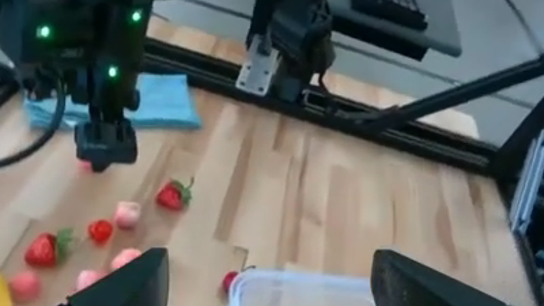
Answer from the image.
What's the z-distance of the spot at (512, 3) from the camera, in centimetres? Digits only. 381.6
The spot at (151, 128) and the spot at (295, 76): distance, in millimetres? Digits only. 232
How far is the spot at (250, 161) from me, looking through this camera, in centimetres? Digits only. 60.7
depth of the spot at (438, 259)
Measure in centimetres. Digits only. 56.8
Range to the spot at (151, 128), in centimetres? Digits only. 60.2
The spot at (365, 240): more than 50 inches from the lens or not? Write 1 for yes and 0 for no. 0
